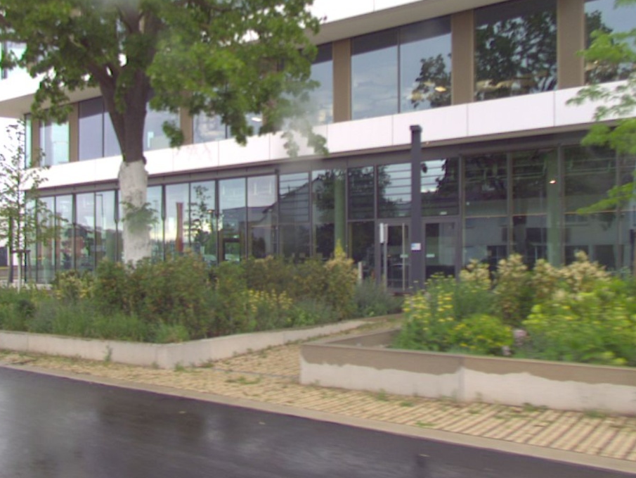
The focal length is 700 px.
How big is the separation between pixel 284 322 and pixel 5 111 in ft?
93.8

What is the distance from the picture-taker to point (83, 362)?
10.4 m

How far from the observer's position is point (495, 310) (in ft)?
36.9

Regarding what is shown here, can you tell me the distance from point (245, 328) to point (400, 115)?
50.2 ft

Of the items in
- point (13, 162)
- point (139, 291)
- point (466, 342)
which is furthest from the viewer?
point (13, 162)

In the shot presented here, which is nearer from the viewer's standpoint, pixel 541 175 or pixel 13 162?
pixel 13 162

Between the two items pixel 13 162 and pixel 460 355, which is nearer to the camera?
pixel 460 355

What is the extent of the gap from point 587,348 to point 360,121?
18.6 meters

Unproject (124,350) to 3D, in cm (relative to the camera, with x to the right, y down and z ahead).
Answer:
(-287, 159, 1005)

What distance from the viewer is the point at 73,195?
3521 cm

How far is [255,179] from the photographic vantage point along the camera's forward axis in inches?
1161

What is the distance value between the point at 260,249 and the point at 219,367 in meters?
60.1

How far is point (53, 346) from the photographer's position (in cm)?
1086

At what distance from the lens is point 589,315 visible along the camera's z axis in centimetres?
845

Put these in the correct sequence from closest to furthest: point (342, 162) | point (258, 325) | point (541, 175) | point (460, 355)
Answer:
point (460, 355) < point (258, 325) < point (342, 162) < point (541, 175)

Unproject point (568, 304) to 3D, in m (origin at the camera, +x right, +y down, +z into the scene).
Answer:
(3.43, 0.89, 10.17)

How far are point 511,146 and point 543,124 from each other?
161 centimetres

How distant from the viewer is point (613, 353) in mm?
7486

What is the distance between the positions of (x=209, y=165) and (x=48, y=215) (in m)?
9.12

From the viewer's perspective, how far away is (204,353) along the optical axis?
1027 cm

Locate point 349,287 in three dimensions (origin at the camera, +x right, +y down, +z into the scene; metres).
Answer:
(0.61, 0.97, 14.49)

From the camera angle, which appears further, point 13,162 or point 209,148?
point 209,148

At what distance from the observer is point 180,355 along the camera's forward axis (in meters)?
9.85
